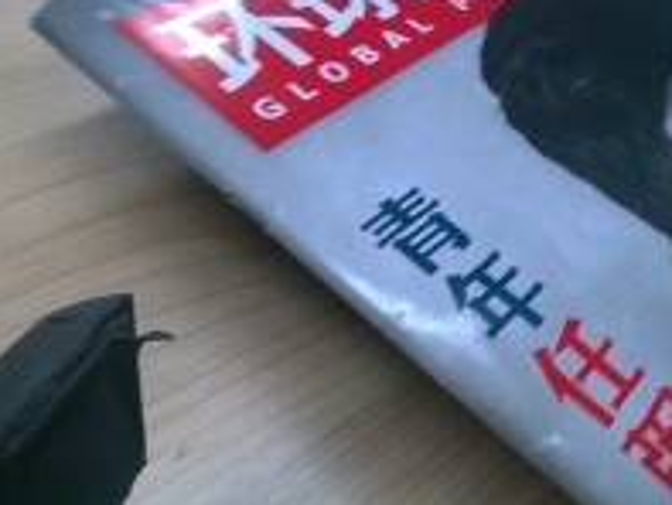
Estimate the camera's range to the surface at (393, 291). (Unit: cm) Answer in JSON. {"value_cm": 13.5}
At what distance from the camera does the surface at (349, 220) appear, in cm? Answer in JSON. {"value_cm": 14.4}
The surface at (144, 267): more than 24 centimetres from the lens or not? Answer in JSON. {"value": false}
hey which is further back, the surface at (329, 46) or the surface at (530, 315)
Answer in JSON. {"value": "surface at (329, 46)"}
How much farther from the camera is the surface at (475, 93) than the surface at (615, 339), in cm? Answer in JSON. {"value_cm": 3.6}
